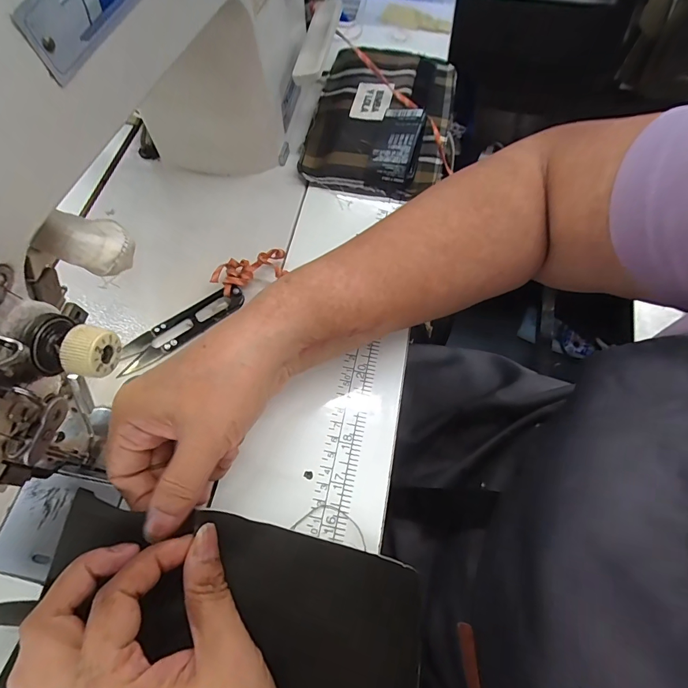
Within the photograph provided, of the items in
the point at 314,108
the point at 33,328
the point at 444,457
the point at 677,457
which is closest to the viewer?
the point at 33,328

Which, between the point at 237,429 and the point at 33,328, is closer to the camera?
the point at 33,328

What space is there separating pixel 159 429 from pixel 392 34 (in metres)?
0.488

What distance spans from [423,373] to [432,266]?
0.245m

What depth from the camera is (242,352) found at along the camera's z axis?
200 mm

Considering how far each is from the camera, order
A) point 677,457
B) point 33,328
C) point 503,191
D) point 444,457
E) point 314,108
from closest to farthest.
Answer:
point 33,328
point 677,457
point 503,191
point 314,108
point 444,457

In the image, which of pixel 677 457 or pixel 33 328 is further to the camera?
pixel 677 457

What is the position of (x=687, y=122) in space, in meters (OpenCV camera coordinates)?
(0.175, -0.113, 0.203)

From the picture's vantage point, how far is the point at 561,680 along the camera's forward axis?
6.98 inches

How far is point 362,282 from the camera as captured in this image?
0.222 meters

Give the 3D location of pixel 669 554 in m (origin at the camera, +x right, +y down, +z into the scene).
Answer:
(0.132, 0.086, 0.162)

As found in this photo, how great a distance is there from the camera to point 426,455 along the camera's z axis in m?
0.438

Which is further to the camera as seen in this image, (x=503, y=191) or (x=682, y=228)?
(x=503, y=191)

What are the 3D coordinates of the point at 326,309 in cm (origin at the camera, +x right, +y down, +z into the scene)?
(-1.0, -1.9, 21.6)

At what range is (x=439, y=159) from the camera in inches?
14.36

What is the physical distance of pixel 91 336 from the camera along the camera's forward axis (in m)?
0.148

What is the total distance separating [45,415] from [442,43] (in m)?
0.566

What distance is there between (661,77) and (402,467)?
58.7 centimetres

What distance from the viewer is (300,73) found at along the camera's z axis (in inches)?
12.40

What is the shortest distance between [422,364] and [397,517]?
0.572 feet

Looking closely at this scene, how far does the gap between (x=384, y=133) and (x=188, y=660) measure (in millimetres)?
386

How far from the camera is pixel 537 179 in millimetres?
245

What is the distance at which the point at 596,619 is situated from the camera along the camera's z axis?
0.174m
